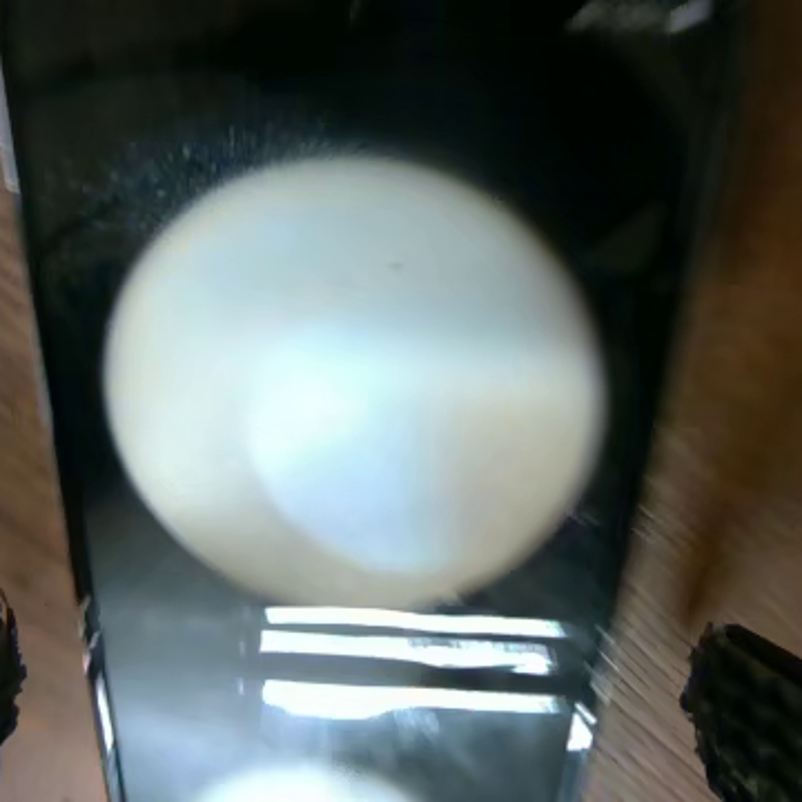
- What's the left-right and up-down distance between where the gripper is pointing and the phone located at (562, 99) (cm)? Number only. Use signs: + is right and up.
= [2.1, 6.8]
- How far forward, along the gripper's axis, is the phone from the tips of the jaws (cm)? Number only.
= 0.9
